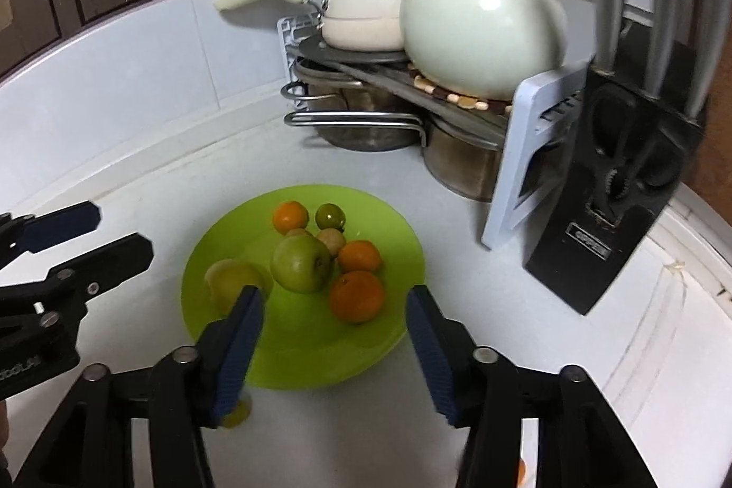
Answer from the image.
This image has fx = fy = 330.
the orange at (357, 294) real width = 4.2 centimeters
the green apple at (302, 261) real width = 5.1 centimeters
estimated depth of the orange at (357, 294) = 23.0 centimeters
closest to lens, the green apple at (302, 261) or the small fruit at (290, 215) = the green apple
